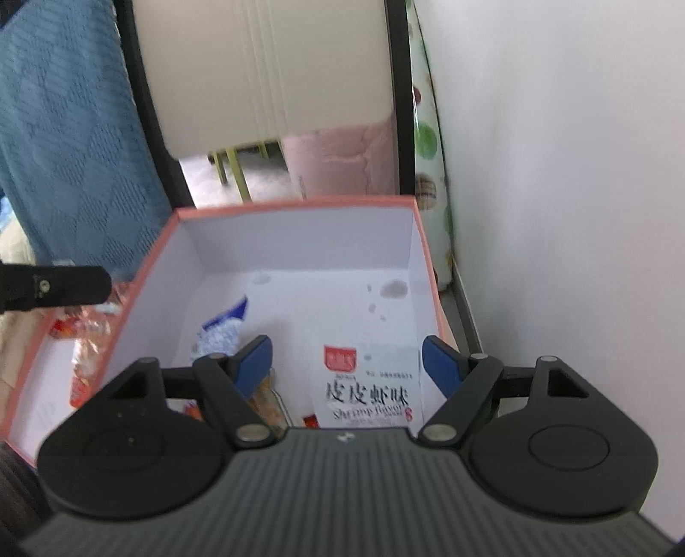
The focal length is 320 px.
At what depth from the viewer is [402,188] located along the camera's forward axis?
38.5cm

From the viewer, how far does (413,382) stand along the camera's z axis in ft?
0.946

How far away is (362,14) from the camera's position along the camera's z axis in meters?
0.258

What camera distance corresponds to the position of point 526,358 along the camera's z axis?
0.453 m

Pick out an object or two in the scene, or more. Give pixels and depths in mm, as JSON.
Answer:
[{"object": "blue snack bag", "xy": [223, 330], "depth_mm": 299}, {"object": "silver shrimp-flavour bag", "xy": [368, 386], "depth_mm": 292}, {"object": "white wall", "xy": [557, 214], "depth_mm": 343}]

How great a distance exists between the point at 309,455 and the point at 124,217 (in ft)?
1.444

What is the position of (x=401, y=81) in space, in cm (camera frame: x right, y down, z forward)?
(6.2, -19.1, 30.3)

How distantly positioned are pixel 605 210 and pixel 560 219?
9.1 centimetres

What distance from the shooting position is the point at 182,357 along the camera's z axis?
0.321 metres

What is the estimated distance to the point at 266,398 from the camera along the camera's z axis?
0.278m

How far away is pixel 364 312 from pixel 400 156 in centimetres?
19.0

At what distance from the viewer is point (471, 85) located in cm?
52.8

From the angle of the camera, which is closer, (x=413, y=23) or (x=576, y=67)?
(x=576, y=67)

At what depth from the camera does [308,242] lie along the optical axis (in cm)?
37.9

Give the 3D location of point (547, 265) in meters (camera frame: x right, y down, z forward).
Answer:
(0.290, 0.014, 0.380)

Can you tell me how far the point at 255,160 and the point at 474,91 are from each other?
3.903 ft

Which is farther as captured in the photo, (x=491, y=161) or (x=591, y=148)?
(x=491, y=161)

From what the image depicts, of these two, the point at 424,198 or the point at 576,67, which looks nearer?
the point at 576,67
